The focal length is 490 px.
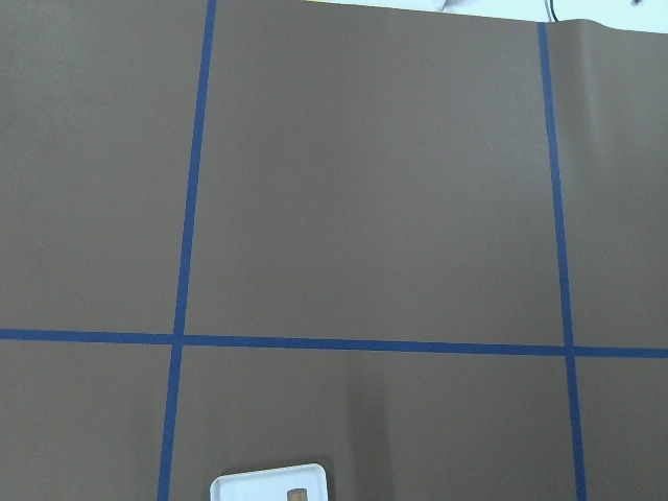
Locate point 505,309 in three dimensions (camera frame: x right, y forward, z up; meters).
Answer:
(0.178, 0.506, -0.058)

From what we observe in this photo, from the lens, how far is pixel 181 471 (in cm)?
44.2

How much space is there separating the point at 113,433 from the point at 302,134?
35.0 cm

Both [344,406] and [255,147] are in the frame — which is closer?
[344,406]

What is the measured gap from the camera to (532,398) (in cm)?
48.7

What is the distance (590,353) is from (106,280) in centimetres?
49.5

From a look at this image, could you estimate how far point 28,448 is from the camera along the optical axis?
0.43m

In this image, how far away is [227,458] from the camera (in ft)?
1.47

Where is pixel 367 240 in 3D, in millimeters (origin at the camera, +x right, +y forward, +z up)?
(35, 509, 13)

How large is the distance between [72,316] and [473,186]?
431 millimetres

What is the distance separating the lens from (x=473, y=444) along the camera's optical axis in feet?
1.55

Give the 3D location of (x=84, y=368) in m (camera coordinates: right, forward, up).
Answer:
(-0.235, 0.454, -0.108)

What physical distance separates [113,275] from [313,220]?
0.20 meters

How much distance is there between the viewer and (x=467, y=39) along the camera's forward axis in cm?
57.9

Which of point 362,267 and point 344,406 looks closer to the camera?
point 344,406

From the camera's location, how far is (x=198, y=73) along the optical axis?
1.753 feet

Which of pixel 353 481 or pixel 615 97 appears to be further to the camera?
pixel 615 97

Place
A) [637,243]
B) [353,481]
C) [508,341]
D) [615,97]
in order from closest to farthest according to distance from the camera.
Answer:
[353,481] → [508,341] → [637,243] → [615,97]

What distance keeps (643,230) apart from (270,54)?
0.46 metres

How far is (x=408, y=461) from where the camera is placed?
0.46m

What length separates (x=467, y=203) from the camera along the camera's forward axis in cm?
52.9

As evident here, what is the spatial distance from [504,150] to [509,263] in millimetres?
130

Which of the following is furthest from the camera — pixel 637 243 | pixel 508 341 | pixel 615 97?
pixel 615 97
